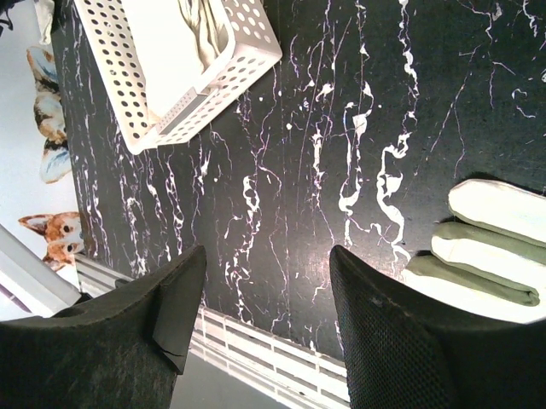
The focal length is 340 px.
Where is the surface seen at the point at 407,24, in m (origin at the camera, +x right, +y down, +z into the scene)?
(0.107, -0.147, 0.265)

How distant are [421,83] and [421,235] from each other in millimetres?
126

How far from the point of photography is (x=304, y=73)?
0.331 meters

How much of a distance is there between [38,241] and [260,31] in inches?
28.41

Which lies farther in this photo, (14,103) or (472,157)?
(14,103)

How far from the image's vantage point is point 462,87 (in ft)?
0.817

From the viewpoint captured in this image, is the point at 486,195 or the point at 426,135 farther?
the point at 426,135

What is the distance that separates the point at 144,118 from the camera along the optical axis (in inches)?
16.78

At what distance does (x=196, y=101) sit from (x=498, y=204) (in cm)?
27.2

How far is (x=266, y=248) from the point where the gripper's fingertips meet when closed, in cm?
25.9

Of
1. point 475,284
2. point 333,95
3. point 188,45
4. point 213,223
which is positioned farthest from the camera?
point 213,223

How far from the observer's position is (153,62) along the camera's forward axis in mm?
410

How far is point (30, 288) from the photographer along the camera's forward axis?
1.535ft

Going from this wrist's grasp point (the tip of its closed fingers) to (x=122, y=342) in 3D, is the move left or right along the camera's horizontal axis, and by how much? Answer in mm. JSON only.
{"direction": "left", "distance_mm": 28}

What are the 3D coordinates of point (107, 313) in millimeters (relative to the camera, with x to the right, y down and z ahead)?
(-36, 23, 73)

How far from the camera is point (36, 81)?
0.726 meters

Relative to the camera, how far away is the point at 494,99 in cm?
23.8

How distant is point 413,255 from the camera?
0.971 feet

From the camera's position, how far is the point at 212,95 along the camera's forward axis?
13.10 inches

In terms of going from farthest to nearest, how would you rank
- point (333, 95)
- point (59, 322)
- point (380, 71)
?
1. point (333, 95)
2. point (380, 71)
3. point (59, 322)

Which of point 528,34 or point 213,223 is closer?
point 528,34

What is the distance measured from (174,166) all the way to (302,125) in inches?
9.15

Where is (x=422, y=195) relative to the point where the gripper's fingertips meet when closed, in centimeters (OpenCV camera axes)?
(12.8, -3.0, 13.2)

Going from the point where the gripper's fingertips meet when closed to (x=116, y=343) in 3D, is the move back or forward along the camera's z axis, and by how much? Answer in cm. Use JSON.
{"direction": "back", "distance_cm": 8.5}

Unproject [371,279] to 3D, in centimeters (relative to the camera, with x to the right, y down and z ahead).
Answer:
(3.0, 2.1, 10.1)

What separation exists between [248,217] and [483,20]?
29.4 centimetres

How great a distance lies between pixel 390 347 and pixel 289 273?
319mm
